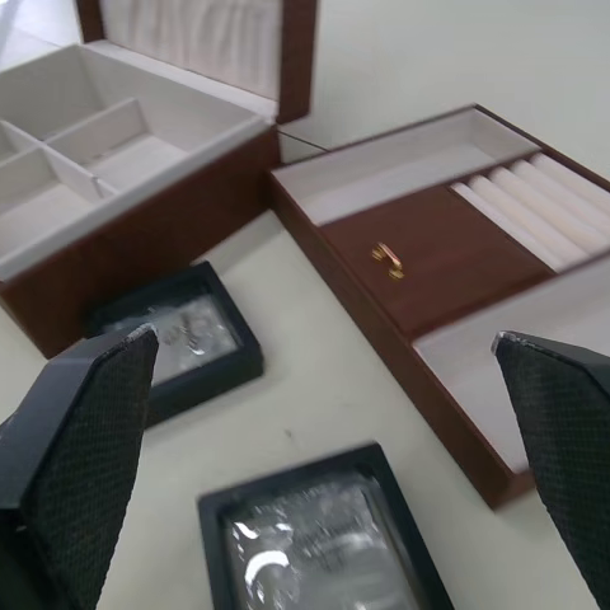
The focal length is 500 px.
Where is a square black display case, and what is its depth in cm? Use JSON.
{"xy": [306, 549], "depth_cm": 16.8}
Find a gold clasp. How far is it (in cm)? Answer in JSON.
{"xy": [383, 250], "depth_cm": 23.4}
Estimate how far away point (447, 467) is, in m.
0.189
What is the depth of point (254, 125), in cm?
27.1
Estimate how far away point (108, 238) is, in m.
0.234
